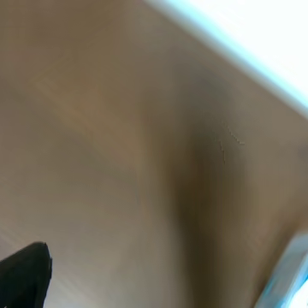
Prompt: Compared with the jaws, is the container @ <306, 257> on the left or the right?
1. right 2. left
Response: 1

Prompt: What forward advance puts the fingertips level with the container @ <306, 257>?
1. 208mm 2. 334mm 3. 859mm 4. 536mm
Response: 1

